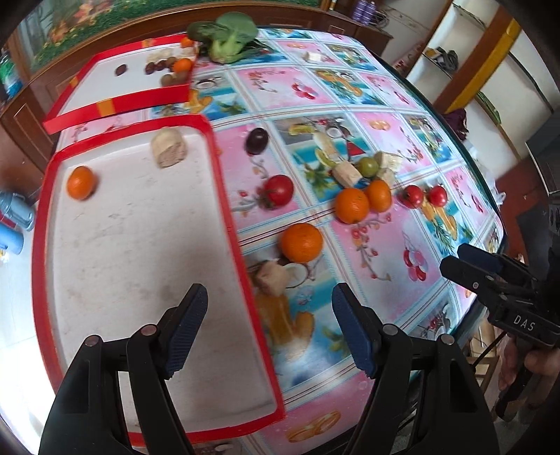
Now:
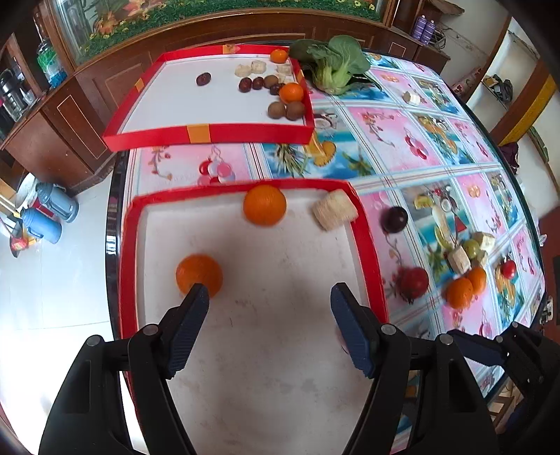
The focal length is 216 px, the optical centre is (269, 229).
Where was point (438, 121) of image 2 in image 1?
[342, 74]
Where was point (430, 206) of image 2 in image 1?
[311, 133]
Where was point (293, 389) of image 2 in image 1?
[151, 296]
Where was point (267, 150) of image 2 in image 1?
[155, 111]
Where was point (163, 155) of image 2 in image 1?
[82, 129]
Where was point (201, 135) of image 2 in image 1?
[107, 107]
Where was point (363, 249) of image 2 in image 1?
[214, 162]
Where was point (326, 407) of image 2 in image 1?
hidden
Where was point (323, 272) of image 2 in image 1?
[179, 187]
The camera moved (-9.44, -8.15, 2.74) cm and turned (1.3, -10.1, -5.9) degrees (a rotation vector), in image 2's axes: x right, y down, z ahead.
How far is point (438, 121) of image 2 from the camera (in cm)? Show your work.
In image 1: (342, 74)
Lens distortion: too large to triangulate
Depth ≈ 29.6 cm
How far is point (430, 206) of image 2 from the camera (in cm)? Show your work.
In image 1: (311, 133)
Lens distortion: too large to triangulate
Depth ≈ 21.7 cm
